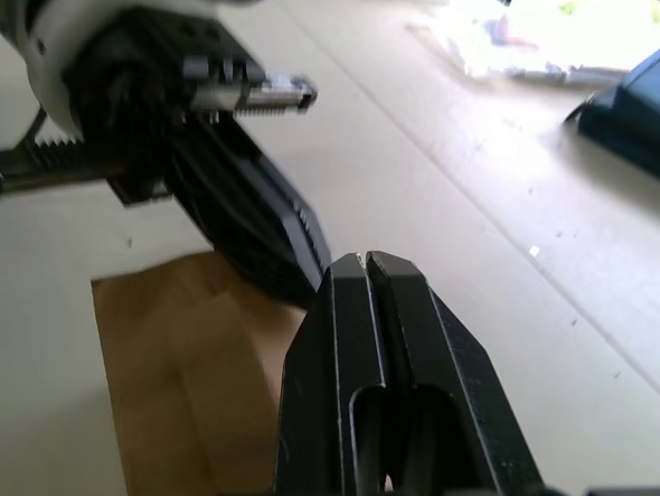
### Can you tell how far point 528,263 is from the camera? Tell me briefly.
From where the picture was taken, point 528,263 is about 26.9 cm away.

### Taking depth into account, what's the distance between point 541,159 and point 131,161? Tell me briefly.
distance from point 541,159 to point 131,161 is roughly 32.7 cm

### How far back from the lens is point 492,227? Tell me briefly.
Point 492,227 appears at a camera distance of 28.6 cm.

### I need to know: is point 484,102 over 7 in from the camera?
Yes.

